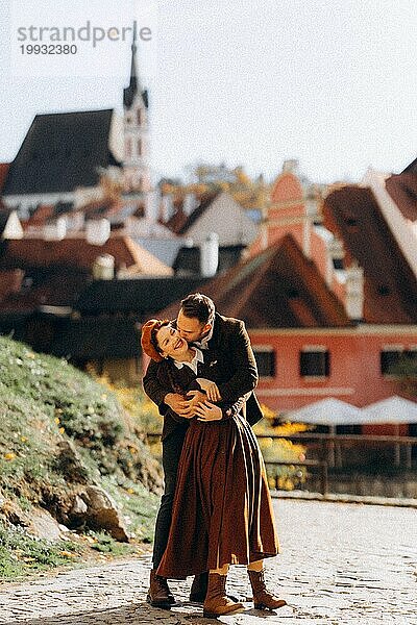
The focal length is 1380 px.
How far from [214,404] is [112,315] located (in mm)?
51377

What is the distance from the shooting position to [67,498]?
10805 mm

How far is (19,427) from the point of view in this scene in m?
11.5

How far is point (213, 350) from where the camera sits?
8.02 m

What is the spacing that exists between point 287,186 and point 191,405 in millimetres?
43303

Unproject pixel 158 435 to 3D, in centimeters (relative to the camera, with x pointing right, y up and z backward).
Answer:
(-64, -160, -1781)

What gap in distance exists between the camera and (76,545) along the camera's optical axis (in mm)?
10297

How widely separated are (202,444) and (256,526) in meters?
0.56

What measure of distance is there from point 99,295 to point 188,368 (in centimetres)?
5328

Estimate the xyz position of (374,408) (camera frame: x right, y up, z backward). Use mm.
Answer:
(5461, -3167, -45281)

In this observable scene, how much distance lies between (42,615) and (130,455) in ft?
18.1

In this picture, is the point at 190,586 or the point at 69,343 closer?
the point at 190,586

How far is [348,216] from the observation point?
49.4 metres

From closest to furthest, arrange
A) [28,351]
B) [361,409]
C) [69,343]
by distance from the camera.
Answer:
1. [28,351]
2. [361,409]
3. [69,343]

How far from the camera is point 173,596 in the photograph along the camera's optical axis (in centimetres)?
833

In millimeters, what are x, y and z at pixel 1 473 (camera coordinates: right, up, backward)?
(-1592, -1239, -10609)

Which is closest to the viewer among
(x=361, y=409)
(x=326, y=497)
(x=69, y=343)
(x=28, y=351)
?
(x=28, y=351)

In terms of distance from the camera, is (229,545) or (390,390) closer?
(229,545)

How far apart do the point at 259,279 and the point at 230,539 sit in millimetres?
40008

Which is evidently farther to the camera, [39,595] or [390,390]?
[390,390]

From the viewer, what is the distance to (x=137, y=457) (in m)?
13.3

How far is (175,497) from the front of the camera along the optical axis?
26.0ft

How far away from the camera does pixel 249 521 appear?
7816 millimetres
